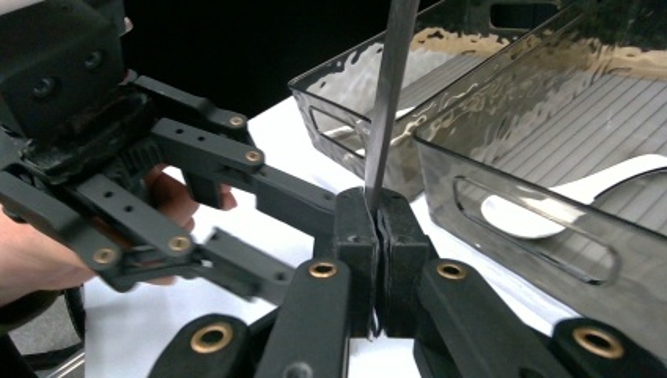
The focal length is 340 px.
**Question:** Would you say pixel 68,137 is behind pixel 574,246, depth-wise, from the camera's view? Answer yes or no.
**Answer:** No

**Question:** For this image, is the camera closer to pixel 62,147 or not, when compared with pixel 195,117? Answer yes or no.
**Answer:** Yes

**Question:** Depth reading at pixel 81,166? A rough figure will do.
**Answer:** 131 millimetres

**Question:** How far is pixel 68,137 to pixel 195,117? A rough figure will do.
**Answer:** 50 millimetres

